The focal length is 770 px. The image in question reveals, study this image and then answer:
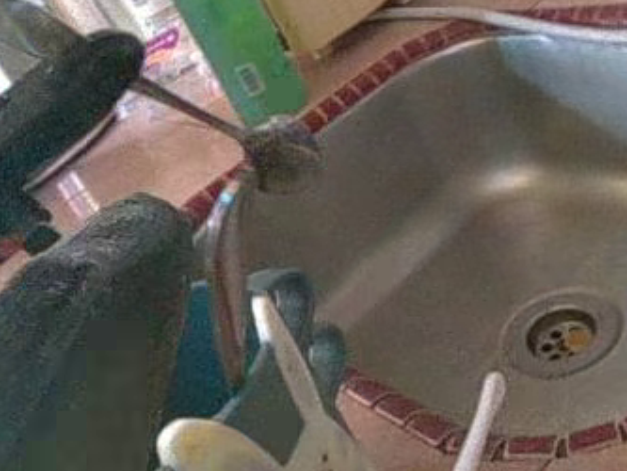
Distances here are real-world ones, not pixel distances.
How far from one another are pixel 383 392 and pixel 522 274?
0.304 meters

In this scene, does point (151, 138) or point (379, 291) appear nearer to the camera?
point (379, 291)

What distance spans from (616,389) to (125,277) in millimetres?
432

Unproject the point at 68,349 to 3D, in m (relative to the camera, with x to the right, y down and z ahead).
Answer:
(-0.021, 0.010, 0.069)

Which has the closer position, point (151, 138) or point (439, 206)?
point (439, 206)

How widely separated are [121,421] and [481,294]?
0.530 m

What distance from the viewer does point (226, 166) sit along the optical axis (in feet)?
1.975

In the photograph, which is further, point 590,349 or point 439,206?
point 439,206

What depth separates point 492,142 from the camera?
63.3 centimetres

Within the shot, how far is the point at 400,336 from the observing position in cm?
58.7

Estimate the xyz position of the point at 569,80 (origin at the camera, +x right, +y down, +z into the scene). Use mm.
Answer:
(191, -116, 543)

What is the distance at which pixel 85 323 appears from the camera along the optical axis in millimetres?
72

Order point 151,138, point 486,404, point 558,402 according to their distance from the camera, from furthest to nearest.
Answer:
1. point 151,138
2. point 558,402
3. point 486,404

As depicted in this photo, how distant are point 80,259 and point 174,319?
0.017 metres

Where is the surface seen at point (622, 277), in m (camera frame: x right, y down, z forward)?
(0.219, 0.030, 0.519)

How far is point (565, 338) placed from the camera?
50.9cm

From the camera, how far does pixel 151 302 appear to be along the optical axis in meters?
0.085

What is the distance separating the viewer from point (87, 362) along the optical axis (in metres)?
0.072

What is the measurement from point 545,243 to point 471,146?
0.108 m

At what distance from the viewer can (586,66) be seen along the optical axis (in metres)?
0.522

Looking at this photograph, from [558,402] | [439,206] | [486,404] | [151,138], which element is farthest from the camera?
[151,138]

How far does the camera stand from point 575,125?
1.873ft

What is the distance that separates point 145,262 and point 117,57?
202 mm
